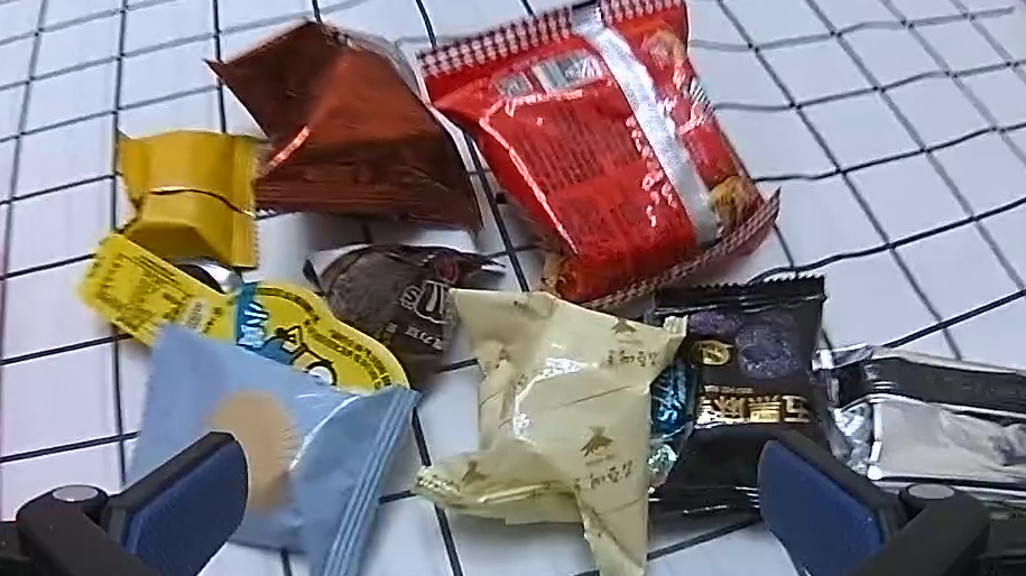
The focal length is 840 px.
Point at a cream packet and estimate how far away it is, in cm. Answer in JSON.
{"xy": [571, 403], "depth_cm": 20.7}
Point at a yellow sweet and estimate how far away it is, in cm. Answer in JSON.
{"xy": [190, 191], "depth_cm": 27.6}
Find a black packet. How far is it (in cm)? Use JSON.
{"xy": [750, 381], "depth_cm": 22.6}
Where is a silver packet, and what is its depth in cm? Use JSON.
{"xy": [974, 426], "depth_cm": 22.7}
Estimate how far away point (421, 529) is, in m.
0.229
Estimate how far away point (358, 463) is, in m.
0.217
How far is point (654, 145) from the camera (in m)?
0.262
